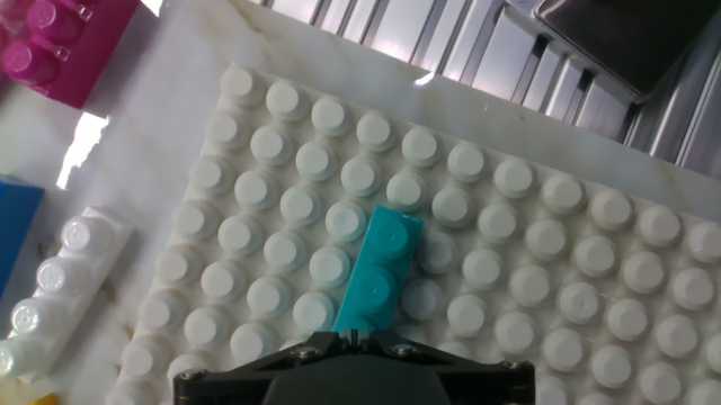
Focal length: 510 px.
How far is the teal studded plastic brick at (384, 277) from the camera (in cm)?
31.0
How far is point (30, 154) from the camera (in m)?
0.382
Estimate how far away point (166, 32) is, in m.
0.384
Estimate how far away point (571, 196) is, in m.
0.325
